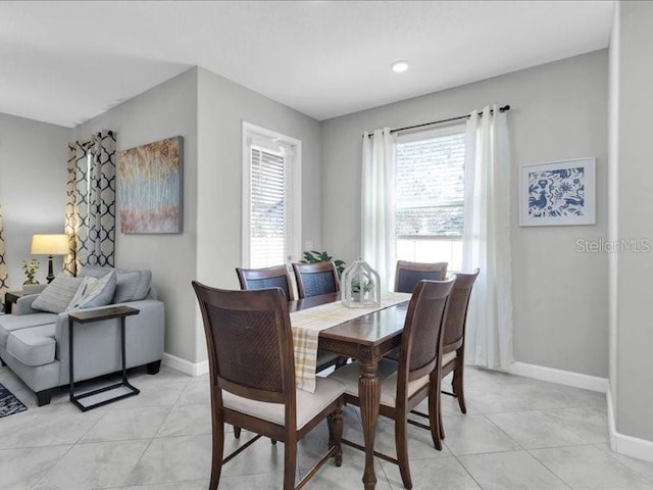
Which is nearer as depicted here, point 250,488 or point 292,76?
point 250,488

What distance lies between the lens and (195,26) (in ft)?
8.30

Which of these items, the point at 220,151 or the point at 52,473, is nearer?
the point at 52,473

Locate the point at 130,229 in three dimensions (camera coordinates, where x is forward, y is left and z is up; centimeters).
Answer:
(379, 204, 16)

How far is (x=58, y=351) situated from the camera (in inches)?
105

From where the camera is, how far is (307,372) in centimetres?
166

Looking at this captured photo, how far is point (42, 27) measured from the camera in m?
2.54

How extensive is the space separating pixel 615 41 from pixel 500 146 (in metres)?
1.13

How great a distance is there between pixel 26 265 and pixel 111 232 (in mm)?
1453

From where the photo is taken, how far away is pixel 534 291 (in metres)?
3.13

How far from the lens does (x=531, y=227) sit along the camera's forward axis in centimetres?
313

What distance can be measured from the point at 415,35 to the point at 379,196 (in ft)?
5.40

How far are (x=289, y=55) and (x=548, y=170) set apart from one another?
2.33 meters

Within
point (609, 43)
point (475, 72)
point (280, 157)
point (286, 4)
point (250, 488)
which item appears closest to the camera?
point (250, 488)

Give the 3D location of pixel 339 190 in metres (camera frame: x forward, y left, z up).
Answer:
(4.43, -0.15, 0.66)

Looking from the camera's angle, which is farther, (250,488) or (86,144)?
(86,144)

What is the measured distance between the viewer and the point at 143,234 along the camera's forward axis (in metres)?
3.66

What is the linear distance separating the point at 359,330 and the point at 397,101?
2.96m

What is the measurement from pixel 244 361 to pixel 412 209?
9.19 feet

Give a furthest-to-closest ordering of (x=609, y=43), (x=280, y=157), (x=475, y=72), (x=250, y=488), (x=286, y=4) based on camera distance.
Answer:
(x=280, y=157) → (x=475, y=72) → (x=609, y=43) → (x=286, y=4) → (x=250, y=488)

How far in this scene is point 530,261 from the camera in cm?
315

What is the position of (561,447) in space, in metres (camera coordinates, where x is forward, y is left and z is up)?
(2.09, -1.34, -1.16)

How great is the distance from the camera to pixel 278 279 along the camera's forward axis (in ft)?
8.91
